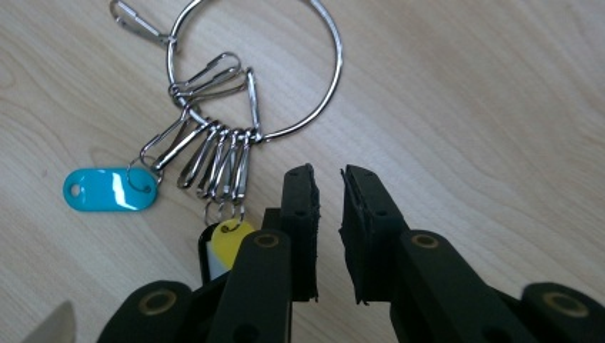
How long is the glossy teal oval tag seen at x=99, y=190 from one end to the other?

45 mm

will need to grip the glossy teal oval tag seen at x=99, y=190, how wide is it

20 mm

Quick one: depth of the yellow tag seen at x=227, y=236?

147 mm

